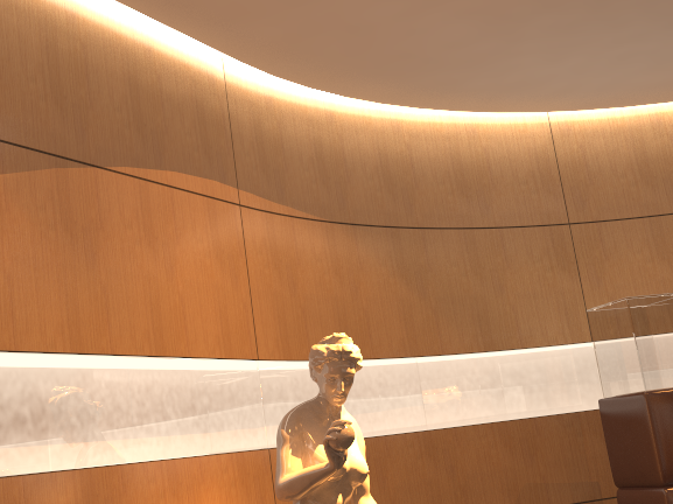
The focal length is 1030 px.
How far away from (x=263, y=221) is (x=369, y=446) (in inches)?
51.4

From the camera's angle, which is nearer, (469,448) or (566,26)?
(566,26)

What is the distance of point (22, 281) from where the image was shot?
11.6 feet

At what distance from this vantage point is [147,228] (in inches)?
167

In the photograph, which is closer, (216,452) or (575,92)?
(216,452)

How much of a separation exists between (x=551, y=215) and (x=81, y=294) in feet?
11.8

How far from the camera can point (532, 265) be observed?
6.42 m

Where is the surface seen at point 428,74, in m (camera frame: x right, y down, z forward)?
(0.50, -0.97, 5.60)

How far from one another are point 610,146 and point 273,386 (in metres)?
3.09

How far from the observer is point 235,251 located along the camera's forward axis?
482 centimetres

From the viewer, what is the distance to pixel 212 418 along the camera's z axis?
440 centimetres

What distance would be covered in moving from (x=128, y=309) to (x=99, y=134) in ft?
2.33

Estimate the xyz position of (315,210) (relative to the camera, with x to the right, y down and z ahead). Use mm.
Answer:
(-113, -221, 5506)

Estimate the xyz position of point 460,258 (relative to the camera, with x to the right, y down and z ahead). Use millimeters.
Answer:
(732, 36, 6184)

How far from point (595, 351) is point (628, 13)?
1.91m

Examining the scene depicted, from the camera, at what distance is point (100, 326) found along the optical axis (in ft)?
12.7

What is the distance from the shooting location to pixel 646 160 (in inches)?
267

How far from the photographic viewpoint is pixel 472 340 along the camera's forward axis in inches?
240

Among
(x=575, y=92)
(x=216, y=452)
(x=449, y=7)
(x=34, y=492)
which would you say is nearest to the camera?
(x=34, y=492)

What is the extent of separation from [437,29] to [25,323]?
254 centimetres

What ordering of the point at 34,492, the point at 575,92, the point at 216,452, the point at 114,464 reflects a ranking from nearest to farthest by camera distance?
the point at 34,492 → the point at 114,464 → the point at 216,452 → the point at 575,92

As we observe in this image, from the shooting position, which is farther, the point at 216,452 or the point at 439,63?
the point at 439,63

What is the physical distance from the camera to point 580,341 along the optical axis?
6.41 meters
